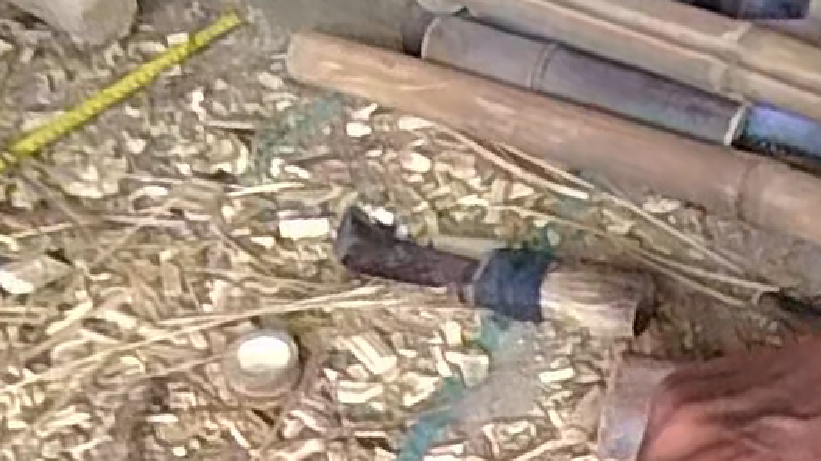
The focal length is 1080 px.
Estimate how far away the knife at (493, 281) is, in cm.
73.0
